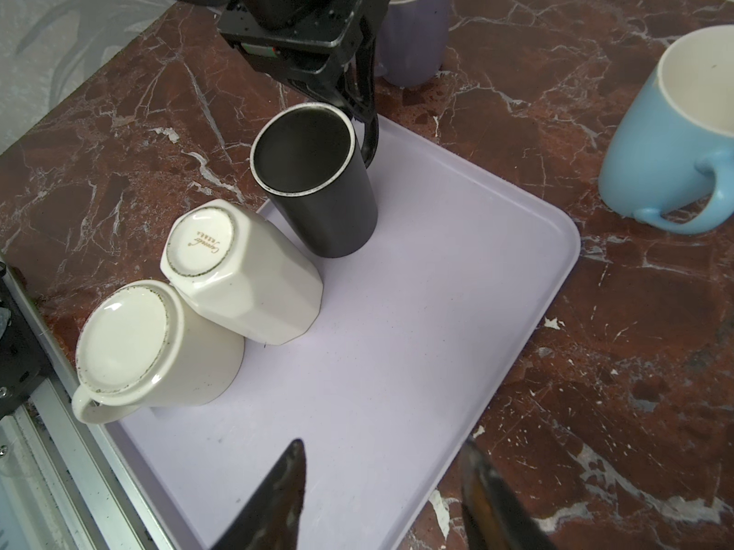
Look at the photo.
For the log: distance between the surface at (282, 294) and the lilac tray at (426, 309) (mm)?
120

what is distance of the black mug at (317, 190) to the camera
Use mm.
217

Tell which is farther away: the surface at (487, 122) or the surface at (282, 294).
surface at (487, 122)

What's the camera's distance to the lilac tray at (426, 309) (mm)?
267

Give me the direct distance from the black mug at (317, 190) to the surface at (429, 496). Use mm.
220

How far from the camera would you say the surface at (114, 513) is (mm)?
262

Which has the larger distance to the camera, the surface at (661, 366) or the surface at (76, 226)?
surface at (76, 226)

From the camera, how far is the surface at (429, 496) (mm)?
222

